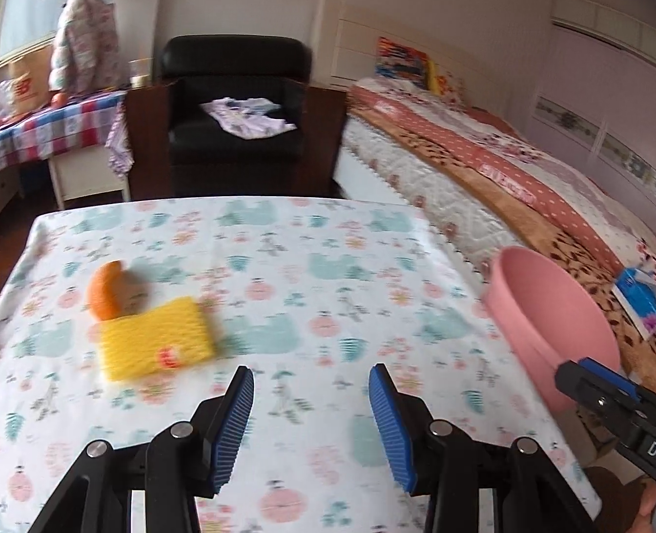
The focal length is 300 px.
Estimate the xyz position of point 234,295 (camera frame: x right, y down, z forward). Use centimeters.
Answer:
(-7.7, 2.3, 24.1)

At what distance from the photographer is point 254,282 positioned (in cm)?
25.7

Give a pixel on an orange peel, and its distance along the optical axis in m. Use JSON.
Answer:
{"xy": [106, 287], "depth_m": 0.186}

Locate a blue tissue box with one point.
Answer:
[642,296]

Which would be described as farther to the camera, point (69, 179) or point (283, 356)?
point (69, 179)

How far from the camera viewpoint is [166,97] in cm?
89.0

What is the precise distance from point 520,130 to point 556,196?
8.662 feet

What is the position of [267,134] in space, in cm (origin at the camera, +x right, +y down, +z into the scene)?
(-23.8, -53.8, 112.3)

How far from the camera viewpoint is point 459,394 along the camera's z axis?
0.205 meters

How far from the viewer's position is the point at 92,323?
0.184 metres

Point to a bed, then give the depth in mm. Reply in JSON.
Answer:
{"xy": [534, 186], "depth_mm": 584}

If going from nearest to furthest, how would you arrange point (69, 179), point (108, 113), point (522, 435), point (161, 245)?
point (522, 435)
point (161, 245)
point (108, 113)
point (69, 179)

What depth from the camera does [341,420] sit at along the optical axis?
175 millimetres

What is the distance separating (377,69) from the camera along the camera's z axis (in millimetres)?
1576

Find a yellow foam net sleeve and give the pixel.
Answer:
(154,338)

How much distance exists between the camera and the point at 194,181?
113.7 cm

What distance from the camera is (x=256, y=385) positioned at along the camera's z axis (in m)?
0.183

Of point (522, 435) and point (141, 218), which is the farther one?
point (141, 218)

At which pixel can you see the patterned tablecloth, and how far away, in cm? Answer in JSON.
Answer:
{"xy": [266, 269], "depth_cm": 27.2}

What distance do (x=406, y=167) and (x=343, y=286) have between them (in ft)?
2.587

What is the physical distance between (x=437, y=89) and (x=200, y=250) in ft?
6.669

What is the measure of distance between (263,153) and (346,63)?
94.6 cm

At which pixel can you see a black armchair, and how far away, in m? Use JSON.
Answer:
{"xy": [237, 108], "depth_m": 1.153}
